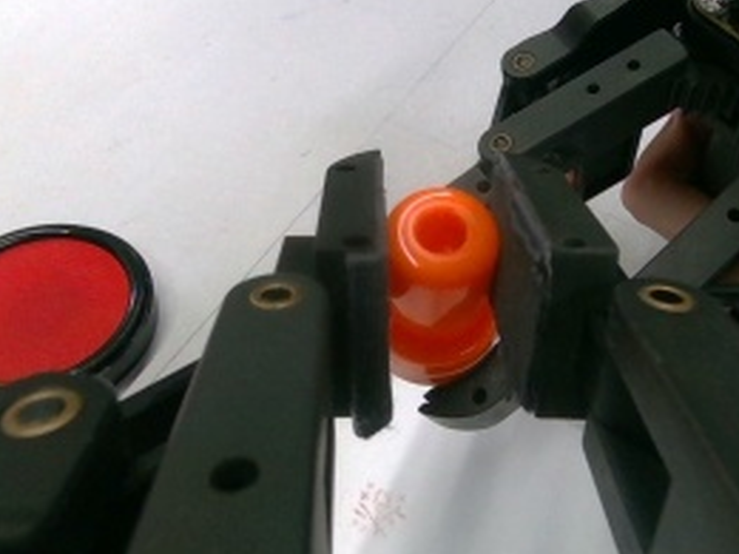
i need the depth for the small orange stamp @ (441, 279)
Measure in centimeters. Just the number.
9.8

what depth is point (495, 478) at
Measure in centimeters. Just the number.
18.5

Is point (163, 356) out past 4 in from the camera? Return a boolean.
True

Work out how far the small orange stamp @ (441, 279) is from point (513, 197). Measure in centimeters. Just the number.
1.7

